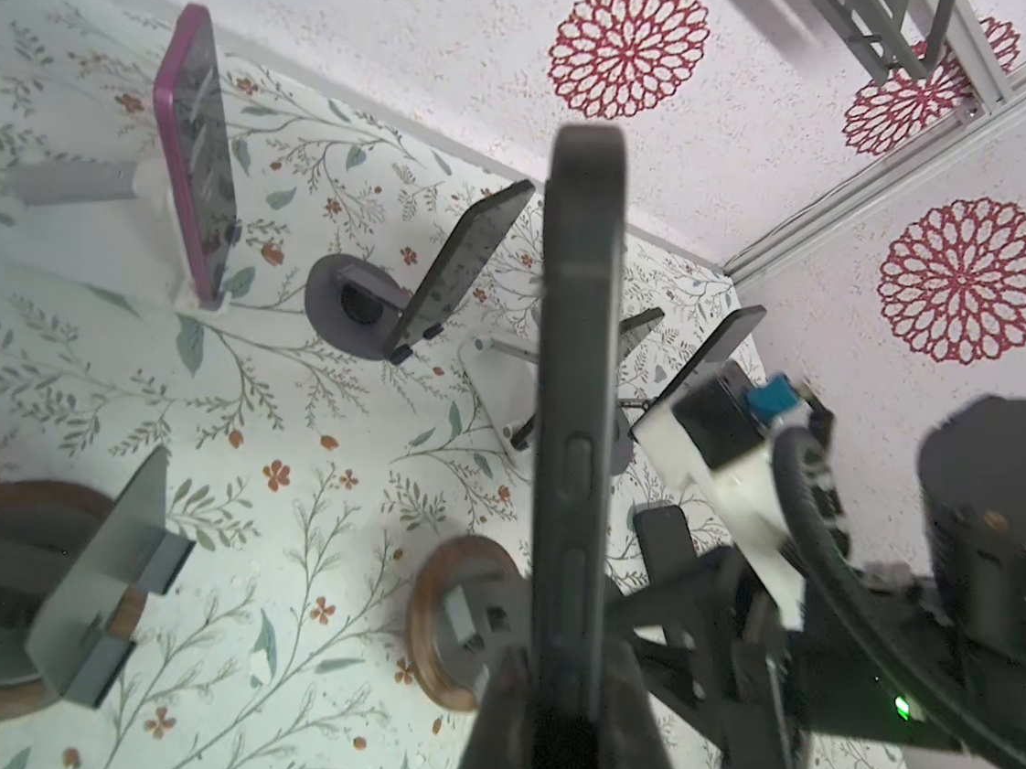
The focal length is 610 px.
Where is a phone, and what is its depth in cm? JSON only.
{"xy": [188, 90], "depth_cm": 28.6}
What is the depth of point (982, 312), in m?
0.791
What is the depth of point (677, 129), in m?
0.750
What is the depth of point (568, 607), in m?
0.068
